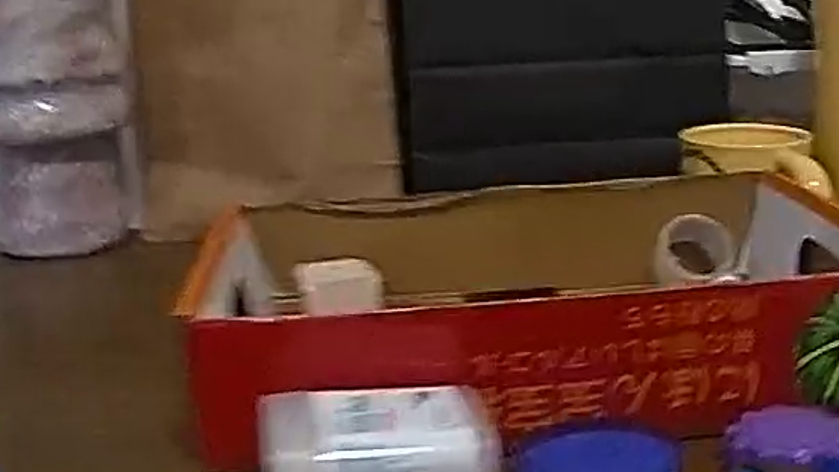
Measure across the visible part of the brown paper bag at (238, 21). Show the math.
Physical size ≈ 20.9 cm
Edge pixels: (130, 29), (386, 11)
Apparent size = √((386 - 130)² + (29 - 11)²) = 257 px
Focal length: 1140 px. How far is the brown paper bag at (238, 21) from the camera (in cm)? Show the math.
Depth = focal length · physical size / apparent size = 1140 · 20.9 / 257 = 92.7 cm
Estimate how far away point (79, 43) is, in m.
0.832
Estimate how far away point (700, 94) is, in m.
0.850
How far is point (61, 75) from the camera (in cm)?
82.6
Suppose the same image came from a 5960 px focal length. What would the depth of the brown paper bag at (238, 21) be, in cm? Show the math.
Depth = focal length · physical size / apparent size = 5960 · 20.9 / 257 = 484.7 cm
